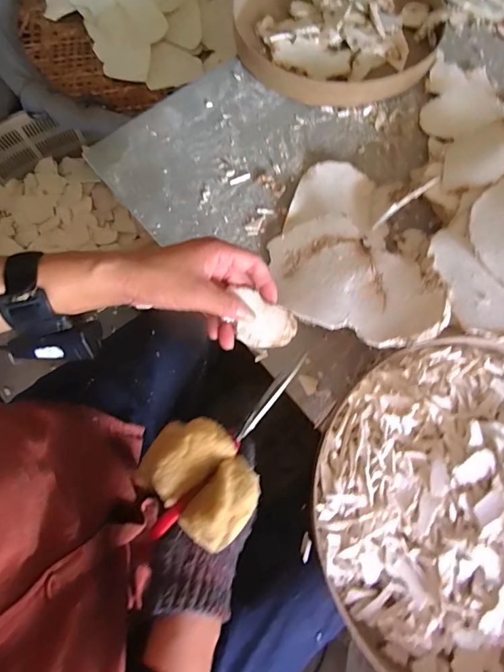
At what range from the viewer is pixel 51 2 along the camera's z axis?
0.929m

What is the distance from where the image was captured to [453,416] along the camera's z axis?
0.400 m

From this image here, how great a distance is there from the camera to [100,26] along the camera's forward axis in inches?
34.58

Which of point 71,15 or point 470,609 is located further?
point 71,15

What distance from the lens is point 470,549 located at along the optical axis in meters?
0.368

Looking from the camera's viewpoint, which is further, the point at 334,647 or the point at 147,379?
the point at 334,647

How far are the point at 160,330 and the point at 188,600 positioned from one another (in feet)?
1.081

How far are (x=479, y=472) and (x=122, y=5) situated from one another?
1160mm

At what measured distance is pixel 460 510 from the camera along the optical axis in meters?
0.378

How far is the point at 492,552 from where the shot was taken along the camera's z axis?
0.367 metres

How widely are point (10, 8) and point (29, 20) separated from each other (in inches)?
2.54

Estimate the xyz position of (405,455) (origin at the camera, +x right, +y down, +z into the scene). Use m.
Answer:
(0.146, 0.109, 0.392)

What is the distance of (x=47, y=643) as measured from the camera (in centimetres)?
24.9

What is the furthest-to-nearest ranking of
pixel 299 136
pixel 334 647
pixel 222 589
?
pixel 334 647 → pixel 299 136 → pixel 222 589

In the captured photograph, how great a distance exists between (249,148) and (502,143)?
0.302 meters

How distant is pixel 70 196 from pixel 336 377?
0.828 metres

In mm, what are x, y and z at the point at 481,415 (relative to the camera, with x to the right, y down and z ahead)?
(227, 76, 401)

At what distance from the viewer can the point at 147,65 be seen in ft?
2.826

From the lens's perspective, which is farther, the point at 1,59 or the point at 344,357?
the point at 1,59

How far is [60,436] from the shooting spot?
38.2 cm

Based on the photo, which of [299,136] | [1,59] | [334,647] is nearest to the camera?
[299,136]

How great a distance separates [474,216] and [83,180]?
2.888 ft

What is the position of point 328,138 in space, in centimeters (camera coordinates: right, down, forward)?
(10.2, -26.4, 50.0)
